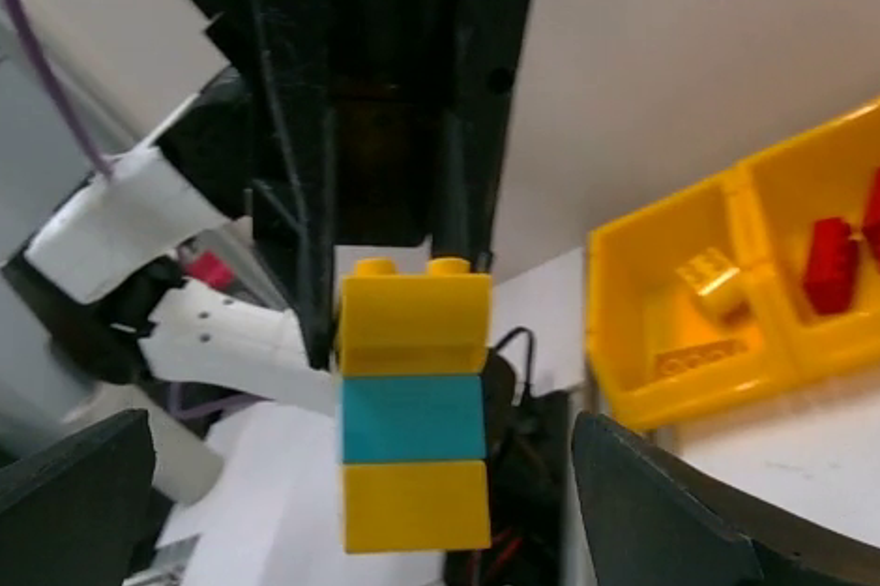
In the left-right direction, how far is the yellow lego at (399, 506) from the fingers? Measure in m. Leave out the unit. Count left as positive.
-0.008

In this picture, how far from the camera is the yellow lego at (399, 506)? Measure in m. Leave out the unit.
0.159

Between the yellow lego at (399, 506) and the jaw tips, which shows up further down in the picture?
the yellow lego at (399, 506)

